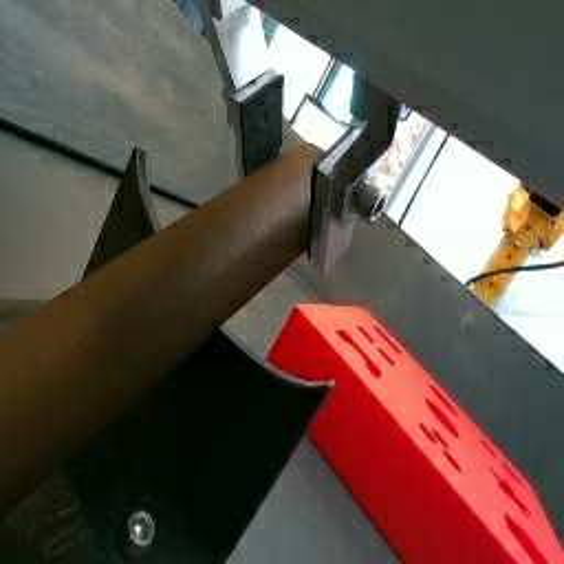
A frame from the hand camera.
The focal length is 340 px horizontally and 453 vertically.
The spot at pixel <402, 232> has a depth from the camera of 53 centimeters.
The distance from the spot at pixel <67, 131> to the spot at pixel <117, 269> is 26 centimeters.
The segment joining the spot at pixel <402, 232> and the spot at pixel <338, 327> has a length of 30 centimeters.
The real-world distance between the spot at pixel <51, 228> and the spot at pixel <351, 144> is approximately 20 centimeters.
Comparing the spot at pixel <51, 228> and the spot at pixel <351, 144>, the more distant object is the spot at pixel <51, 228>.
